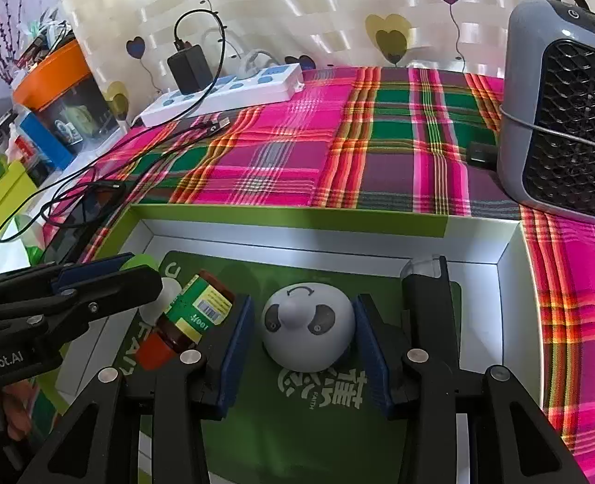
point (236, 112) z-depth - 0.315m.
more distant of point (234, 272) / point (323, 174) - Point (323, 174).
foreground pick, point (190, 4) vs point (239, 426) - Point (239, 426).
farther item, point (476, 122) vs point (130, 64) - Point (130, 64).
